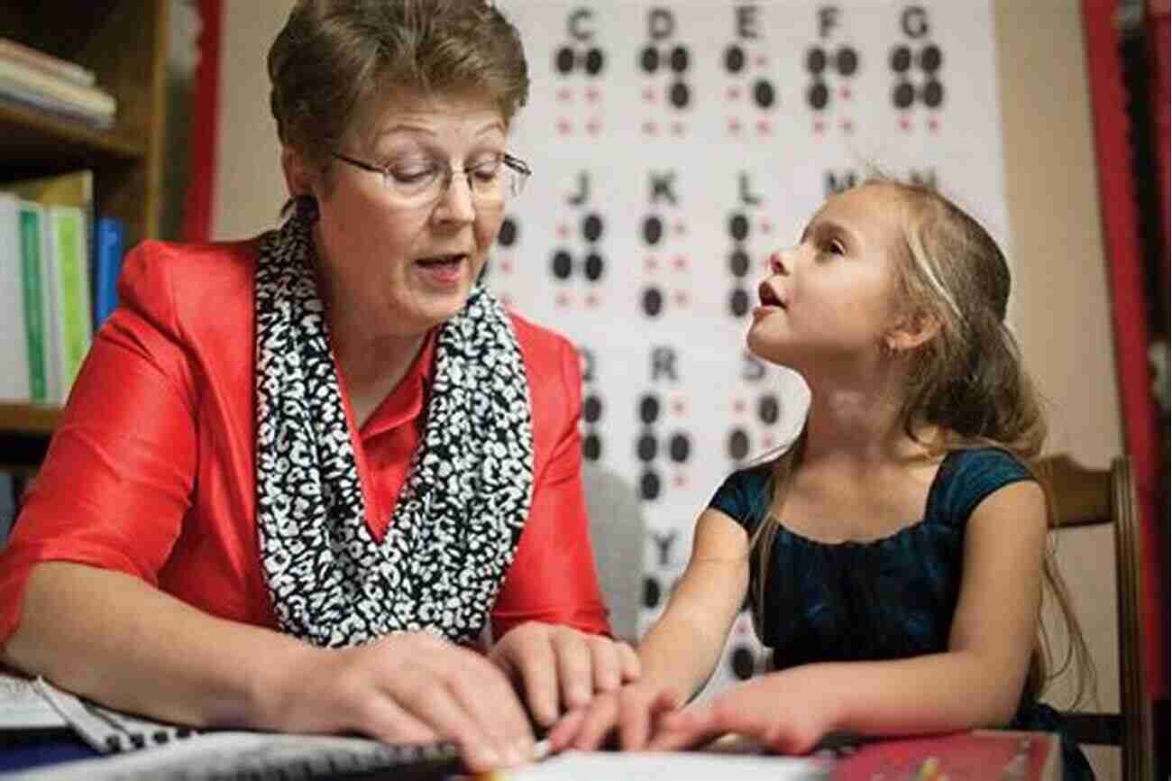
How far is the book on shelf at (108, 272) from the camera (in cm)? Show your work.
Endpoints: (102, 217), (98, 329)
Physical size ≈ 14.4 cm
Size in the image = √((102 − 98)² + (329 − 217)²) = 112 px
Focal length ≈ 1200 px
Distance from the camera = focal length × physical size ÷ size in the image = 1200 × 14.4 ÷ 112 = 154.3 cm
